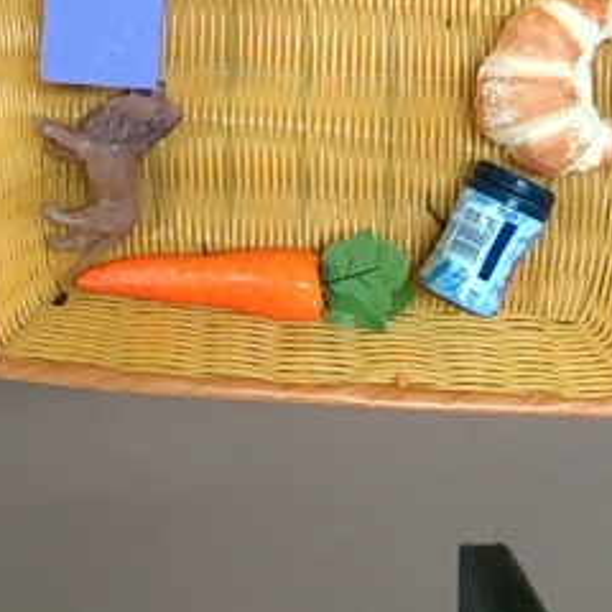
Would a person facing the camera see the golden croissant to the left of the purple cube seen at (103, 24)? yes
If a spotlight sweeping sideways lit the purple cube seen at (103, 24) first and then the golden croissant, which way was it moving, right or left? right
